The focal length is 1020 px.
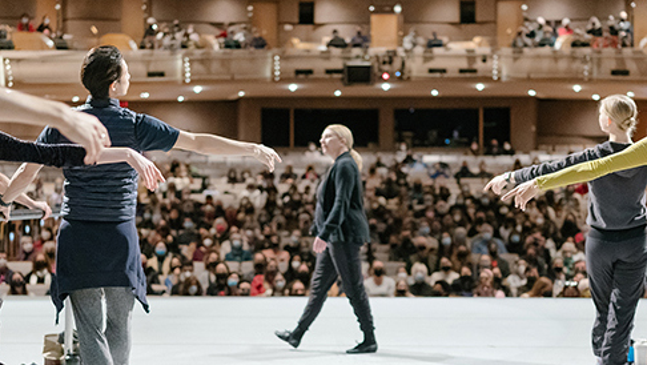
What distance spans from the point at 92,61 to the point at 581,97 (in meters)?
24.2

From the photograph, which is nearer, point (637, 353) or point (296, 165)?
point (637, 353)

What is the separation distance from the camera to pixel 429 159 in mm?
24272

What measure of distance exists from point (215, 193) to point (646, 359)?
45.4 feet

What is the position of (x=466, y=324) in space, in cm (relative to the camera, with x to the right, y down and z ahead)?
(115, 114, 820)

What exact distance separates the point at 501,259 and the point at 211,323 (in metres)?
6.25

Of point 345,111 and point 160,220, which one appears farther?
point 345,111

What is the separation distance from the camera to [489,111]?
28.0 metres

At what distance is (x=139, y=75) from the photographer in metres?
24.5

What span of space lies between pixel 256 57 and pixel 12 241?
11.9 meters

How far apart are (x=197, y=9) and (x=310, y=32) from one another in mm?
3158

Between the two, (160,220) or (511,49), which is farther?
(511,49)

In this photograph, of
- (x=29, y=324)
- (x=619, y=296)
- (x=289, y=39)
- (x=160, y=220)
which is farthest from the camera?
(x=289, y=39)

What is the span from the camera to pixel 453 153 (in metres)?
26.5

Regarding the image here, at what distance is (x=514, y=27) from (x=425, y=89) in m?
4.41

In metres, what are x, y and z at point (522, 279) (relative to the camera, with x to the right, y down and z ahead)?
(2.43, 1.18, 12.49)

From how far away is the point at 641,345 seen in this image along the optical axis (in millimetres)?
6179

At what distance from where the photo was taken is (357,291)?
6819 millimetres

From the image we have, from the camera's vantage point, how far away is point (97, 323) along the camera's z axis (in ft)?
15.1

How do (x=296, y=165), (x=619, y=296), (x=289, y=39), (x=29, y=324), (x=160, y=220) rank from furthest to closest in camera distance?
(x=289, y=39) → (x=296, y=165) → (x=160, y=220) → (x=29, y=324) → (x=619, y=296)

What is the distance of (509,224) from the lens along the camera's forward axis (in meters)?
16.0

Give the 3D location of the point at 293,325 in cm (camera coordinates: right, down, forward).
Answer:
(-24, 113, 806)

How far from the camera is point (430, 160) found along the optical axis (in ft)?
78.2
